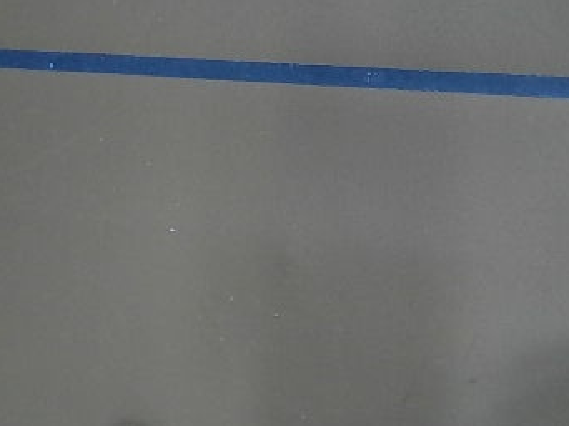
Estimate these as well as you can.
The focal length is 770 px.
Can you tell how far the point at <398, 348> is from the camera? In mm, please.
Approximately 358 mm
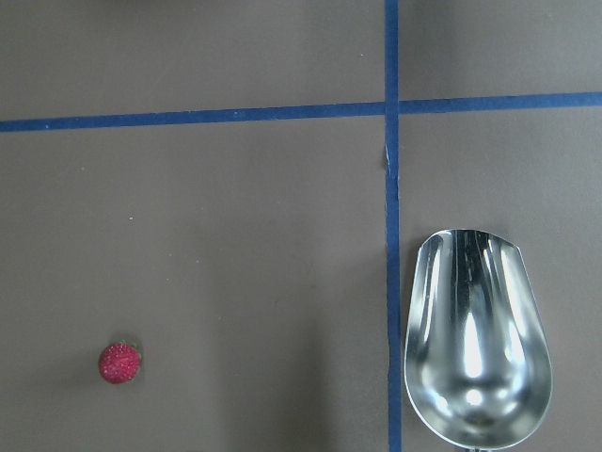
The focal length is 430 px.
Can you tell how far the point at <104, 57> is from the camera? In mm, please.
Approximately 361 mm
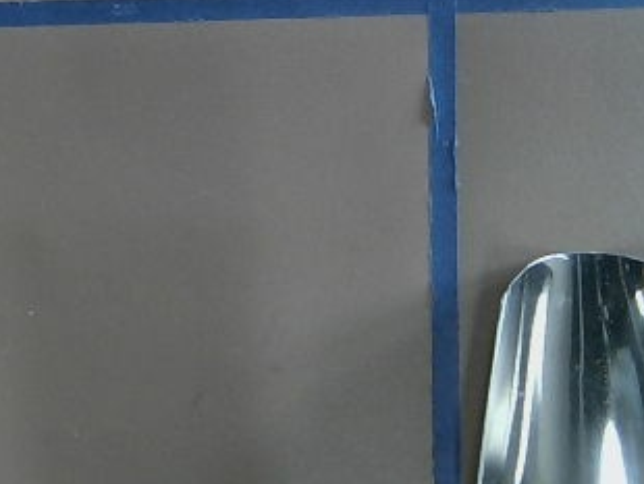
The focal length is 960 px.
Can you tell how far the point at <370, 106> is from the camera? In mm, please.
Approximately 363 mm
